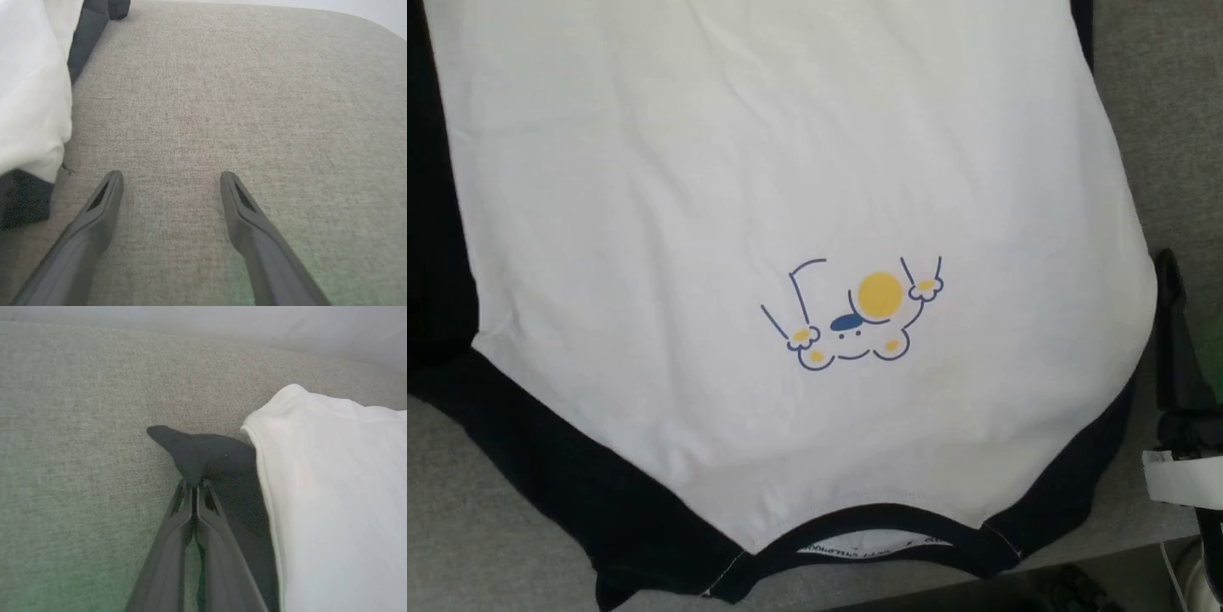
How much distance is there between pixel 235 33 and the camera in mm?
219

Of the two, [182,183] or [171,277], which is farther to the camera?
[182,183]

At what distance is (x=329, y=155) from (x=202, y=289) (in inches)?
3.61

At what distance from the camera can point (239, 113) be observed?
0.143m

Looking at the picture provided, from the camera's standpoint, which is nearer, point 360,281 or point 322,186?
point 360,281

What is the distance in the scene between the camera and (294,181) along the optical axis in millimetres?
119

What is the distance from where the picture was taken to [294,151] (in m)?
0.130

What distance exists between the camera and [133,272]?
0.278 feet

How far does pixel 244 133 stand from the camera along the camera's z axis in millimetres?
132

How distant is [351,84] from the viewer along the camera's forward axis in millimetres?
185

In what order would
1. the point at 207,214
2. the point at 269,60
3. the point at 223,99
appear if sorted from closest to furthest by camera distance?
the point at 207,214 → the point at 223,99 → the point at 269,60

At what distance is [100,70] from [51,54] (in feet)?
0.143

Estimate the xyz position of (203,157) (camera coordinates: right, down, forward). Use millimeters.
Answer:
(0, 2, 118)

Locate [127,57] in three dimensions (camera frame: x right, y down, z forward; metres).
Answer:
(-0.053, -0.067, 0.165)

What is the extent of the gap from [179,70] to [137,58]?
1.25 inches

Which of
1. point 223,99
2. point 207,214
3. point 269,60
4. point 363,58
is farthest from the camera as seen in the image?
point 363,58

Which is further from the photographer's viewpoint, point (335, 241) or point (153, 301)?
point (335, 241)

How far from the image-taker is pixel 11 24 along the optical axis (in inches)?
4.02

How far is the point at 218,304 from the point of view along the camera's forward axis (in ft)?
0.277

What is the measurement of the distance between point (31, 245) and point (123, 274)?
0.117ft

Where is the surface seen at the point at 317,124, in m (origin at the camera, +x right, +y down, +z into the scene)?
(0.064, -0.017, 0.147)

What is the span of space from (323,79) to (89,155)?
165 millimetres
